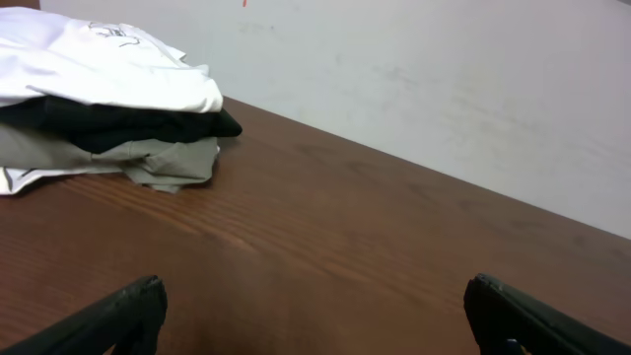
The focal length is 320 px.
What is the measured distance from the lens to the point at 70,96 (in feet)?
0.883

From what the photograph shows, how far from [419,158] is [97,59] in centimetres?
52.8

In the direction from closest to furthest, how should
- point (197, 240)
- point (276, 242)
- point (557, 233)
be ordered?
point (197, 240) → point (276, 242) → point (557, 233)

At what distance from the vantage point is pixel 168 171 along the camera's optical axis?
336mm

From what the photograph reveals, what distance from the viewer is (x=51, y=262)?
0.799 feet

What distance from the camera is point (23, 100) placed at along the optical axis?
0.254 meters

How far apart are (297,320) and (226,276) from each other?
0.073 meters

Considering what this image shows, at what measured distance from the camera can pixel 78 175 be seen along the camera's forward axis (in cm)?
32.5

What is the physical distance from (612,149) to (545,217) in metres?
0.165

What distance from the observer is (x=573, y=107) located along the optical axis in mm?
552

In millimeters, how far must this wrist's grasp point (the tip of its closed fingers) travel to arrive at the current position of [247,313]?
192

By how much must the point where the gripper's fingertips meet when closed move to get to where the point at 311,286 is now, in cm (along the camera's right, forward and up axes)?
(-0.6, 21.0, -7.0)

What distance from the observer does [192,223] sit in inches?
12.68

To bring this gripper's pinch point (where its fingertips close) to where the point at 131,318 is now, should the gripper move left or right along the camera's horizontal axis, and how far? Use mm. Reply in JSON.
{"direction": "left", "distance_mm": 45}

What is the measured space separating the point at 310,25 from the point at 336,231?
357 millimetres

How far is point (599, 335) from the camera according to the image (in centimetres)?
6.0

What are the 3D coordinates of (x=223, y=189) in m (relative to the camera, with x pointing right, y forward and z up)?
(-0.113, 0.379, -0.014)

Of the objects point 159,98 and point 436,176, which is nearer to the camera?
point 159,98

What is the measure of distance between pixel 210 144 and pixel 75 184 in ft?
0.454

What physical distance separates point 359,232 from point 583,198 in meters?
0.533

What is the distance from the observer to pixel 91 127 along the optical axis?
28.7 cm

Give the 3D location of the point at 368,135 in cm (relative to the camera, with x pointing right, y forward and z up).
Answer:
(9.6, 61.7, 8.2)

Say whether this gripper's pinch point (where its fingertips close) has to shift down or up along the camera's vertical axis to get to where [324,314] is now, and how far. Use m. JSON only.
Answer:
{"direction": "down", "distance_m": 0.087}

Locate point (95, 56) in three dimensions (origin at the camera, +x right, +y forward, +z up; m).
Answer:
(-0.219, 0.310, 0.119)

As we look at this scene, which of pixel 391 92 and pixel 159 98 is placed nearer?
pixel 159 98

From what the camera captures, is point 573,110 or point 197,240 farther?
point 573,110

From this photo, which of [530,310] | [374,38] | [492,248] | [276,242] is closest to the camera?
[530,310]
